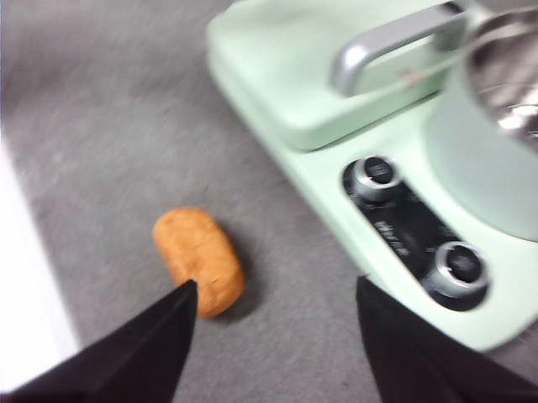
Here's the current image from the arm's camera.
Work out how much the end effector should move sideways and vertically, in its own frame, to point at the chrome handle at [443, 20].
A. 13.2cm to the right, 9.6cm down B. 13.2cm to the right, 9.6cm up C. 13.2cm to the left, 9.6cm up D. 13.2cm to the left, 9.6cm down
B
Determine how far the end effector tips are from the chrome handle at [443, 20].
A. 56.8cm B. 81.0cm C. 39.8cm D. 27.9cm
D
